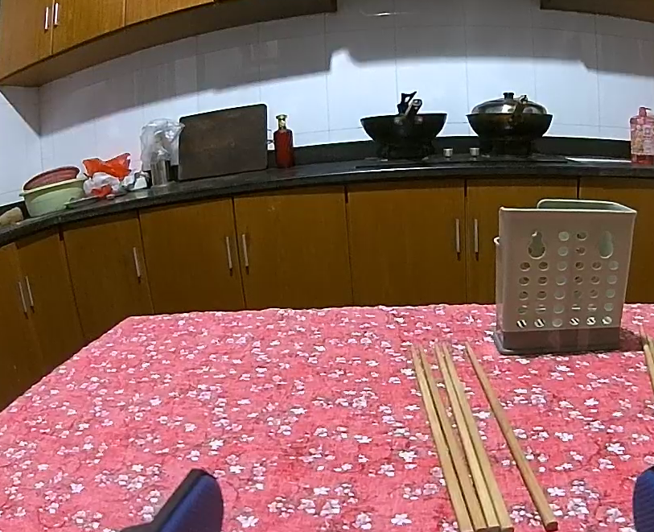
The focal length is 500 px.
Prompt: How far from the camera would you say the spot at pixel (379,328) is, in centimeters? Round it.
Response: Approx. 56 cm

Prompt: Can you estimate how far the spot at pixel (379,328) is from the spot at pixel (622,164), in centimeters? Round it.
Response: Approx. 145 cm

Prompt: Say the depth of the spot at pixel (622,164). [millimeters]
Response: Approx. 1527 mm

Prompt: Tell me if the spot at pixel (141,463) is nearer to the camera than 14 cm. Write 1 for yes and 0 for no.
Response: 0

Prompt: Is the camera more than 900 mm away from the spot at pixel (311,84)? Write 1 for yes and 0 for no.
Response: 1

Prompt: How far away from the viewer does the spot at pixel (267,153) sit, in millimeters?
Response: Approx. 2131 mm

